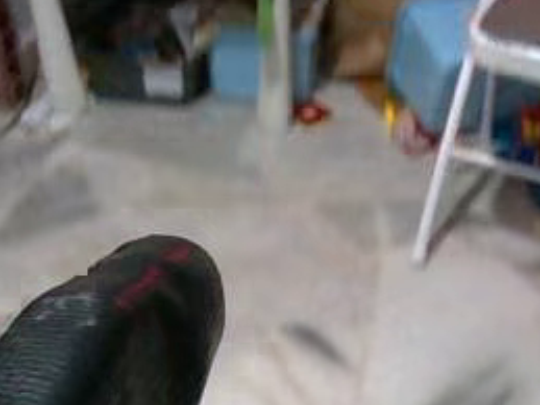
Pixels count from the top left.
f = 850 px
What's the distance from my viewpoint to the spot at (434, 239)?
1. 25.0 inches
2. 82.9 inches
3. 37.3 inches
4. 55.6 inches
4.
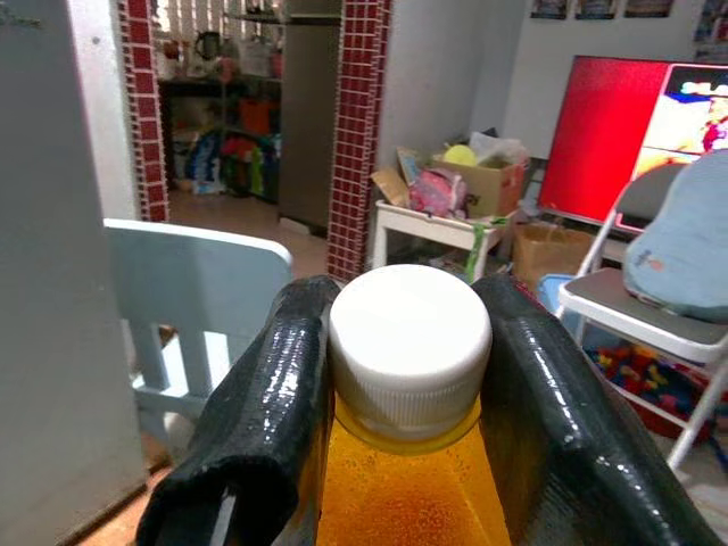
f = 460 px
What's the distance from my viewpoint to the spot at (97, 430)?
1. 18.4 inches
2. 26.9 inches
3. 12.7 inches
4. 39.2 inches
2.
